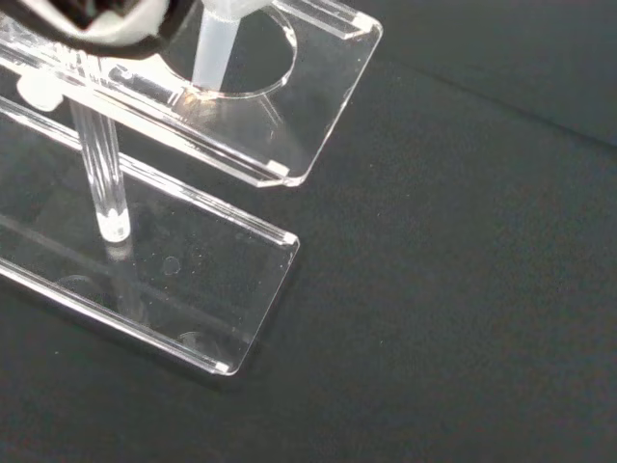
What's the camera depth reading for the spot at (469, 184)?
A) 66 centimeters
B) 42 centimeters
Answer: B
From where the camera sits, does the spot at (13, 64) lie nearer than the spot at (51, 383)?
A) Yes
B) No
Answer: A
Please report how much more distance separates the camera from the spot at (540, 409) than from the spot at (215, 124).
A) 18 centimeters
B) 46 centimeters
C) 28 centimeters
D) 11 centimeters
Answer: A
Not the pixel distance, the real one: how far is the spot at (13, 64) from the spot at (271, 279)?
A) 82 centimeters
B) 52 centimeters
C) 21 centimeters
D) 33 centimeters
Answer: C
Which has more distance from the camera: the spot at (376, 32) or the spot at (271, 279)?
A) the spot at (376, 32)
B) the spot at (271, 279)
Answer: B
